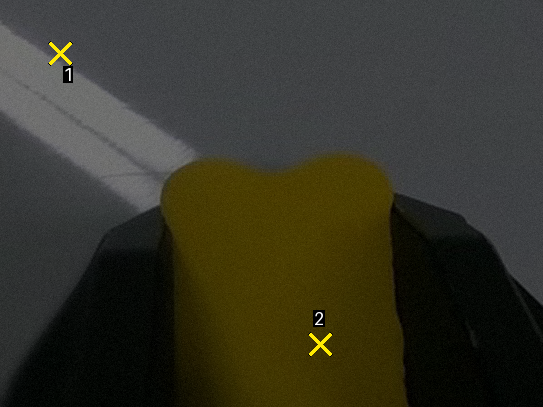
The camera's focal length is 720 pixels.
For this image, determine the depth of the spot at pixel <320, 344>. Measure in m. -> 0.088
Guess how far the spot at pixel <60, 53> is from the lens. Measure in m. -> 0.119
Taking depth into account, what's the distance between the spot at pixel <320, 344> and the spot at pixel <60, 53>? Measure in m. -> 0.067
